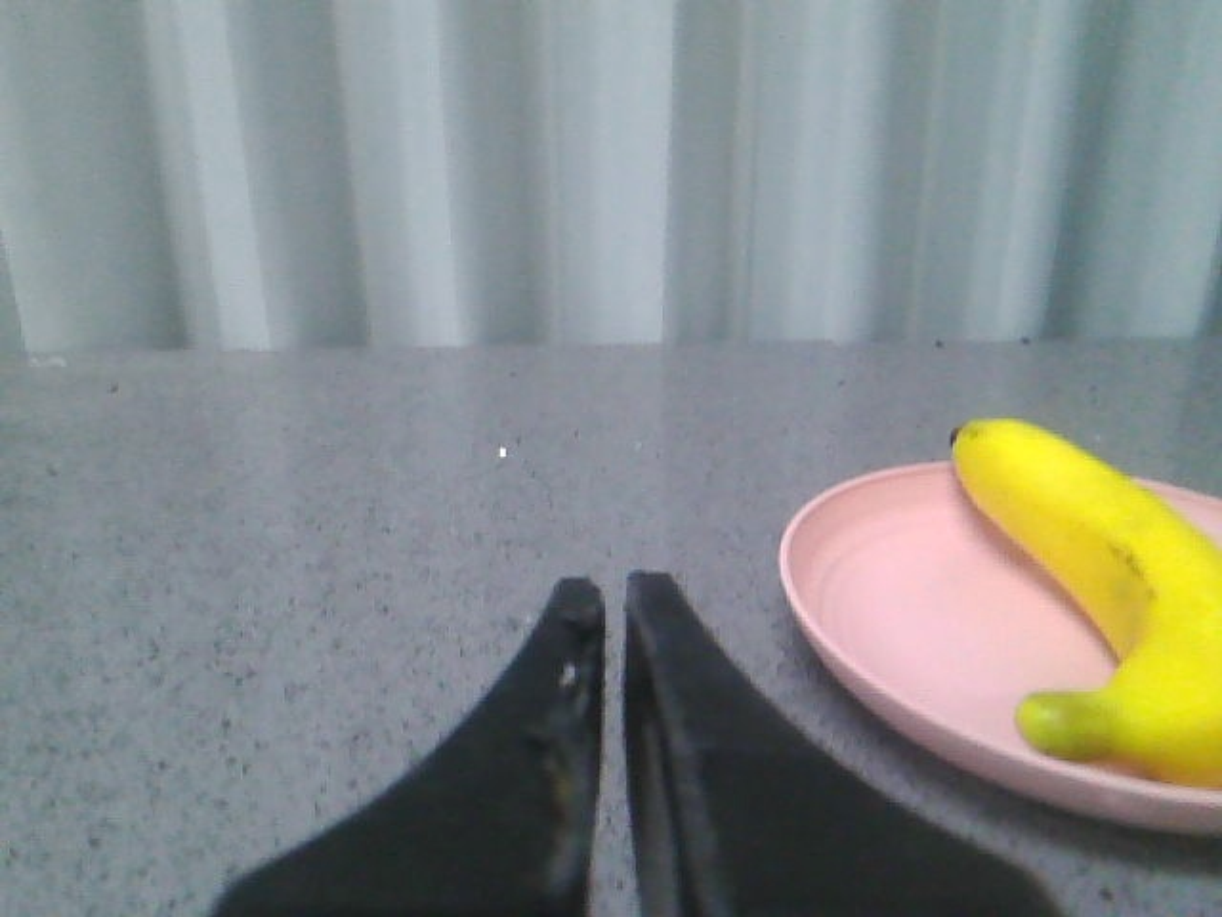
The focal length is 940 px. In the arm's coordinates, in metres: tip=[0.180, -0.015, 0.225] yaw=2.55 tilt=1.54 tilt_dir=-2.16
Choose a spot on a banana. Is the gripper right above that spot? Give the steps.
Banana: pixel (1117, 574)
Going straight down, the gripper lands: below the picture
Offset right in the picture ≈ 0.172 m
Offset up in the picture ≈ 0.170 m
Picture right, in the arm's axes = (cos(yaw), sin(yaw)) = (cos(2.55), sin(2.55)) = (-0.830, 0.558)
Picture up, in the arm's axes = (-sin(yaw), cos(yaw)) = (-0.558, -0.830)
Move = offset right × picture right + offset up × picture up = 0.172 × (-0.830, 0.558) + 0.170 × (-0.558, -0.830) = (-0.238, -0.045) m
Target = tip + move = (0.180, -0.015) + (-0.238, -0.045) = (-0.058, -0.060) m
Length of the move = √((-0.238)² + (-0.045)²) = 0.242 m
Lined up (within 0.02 m)? 0.242 ≥ 0.02, so no
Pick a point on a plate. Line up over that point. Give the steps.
Plate: pixel (898, 612)
Going straight down, the gripper lands: below the picture
Offset right in the picture ≈ 0.116 m
Offset up in the picture ≈ 0.200 m
Picture right, in the arm's axes = (cos(yaw), sin(yaw)) = (cos(2.55), sin(2.55)) = (-0.830, 0.558)
Picture up, in the arm's axes = (-sin(yaw), cos(yaw)) = (-0.558, -0.830)
Move = offset right × picture right + offset up × picture up = 0.116 × (-0.830, 0.558) + 0.200 × (-0.558, -0.830) = (-0.208, -0.101) m
Target = tip + move = (0.180, -0.015) + (-0.208, -0.101) = (-0.028, -0.116) m
Length of the move = √((-0.208)² + (-0.101)²) = 0.231 m
Lined up before moving (within 0.02 m)? 0.231 ≥ 0.02, so no
